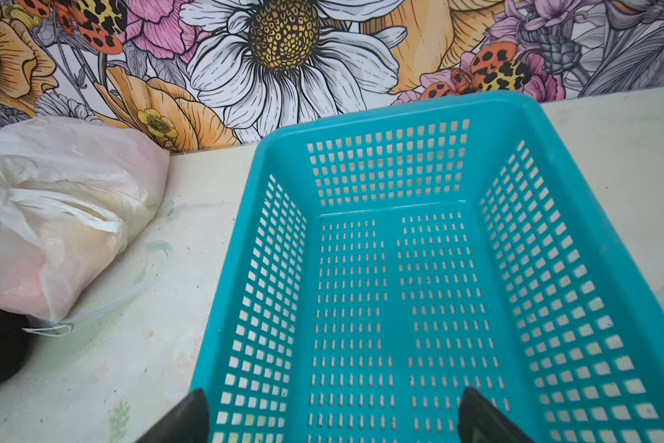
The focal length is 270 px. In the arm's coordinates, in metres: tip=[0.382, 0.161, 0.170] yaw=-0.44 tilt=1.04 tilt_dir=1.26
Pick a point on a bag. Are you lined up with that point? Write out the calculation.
Bag: pixel (51, 220)
Going straight down, the gripper lands at: (372, 418)
Error right in the image ≈ -0.362 m
Error up in the image ≈ 0.185 m
Image right, in the arm's axes = (cos(yaw), sin(yaw)) = (cos(-0.44), sin(-0.44)) = (0.905, -0.426)
Image up, in the arm's axes = (-sin(yaw), cos(yaw)) = (0.426, 0.905)
Move = error right · image right + error up · image up = -0.362 · (0.905, -0.426) + 0.185 · (0.426, 0.905) = (-0.249, 0.322) m
New position = tip + move = (0.382, 0.161) + (-0.249, 0.322) = (0.133, 0.483) m
Length of the move = √((-0.249)² + 0.322²) = 0.407 m
Lined up (within 0.02 m)? 0.407 ≥ 0.02, so no
